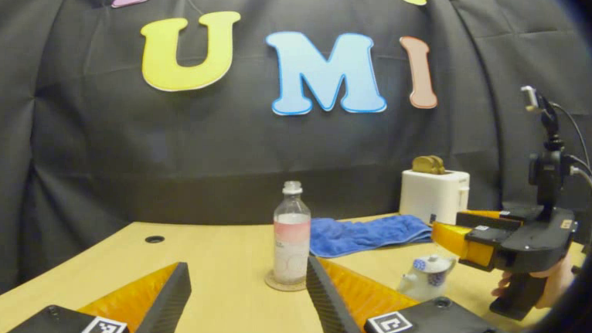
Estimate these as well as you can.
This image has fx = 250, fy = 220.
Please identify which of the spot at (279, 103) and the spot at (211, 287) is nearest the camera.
the spot at (211, 287)

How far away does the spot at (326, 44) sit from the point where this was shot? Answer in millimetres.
754 mm

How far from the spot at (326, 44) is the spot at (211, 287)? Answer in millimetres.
855 mm

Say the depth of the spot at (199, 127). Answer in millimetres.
701 mm

